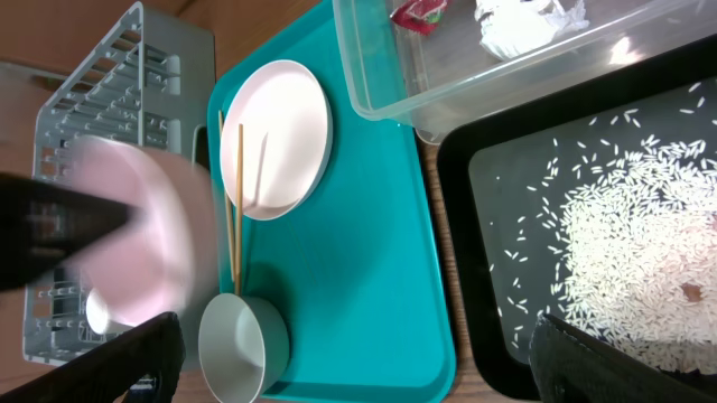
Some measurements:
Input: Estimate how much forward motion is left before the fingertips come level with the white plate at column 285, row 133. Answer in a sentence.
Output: The approach depth from the fingertips to the white plate at column 285, row 133 is about 35.0 centimeters.
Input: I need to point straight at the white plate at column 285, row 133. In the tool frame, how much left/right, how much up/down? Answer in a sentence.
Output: In the end effector's frame, pointing the fingers straight at the white plate at column 285, row 133 calls for a shift of 8.5 centimeters to the left and 3.6 centimeters down.
